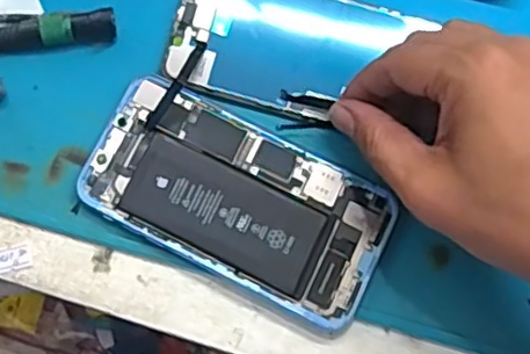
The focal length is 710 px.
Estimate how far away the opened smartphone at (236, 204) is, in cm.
35.6
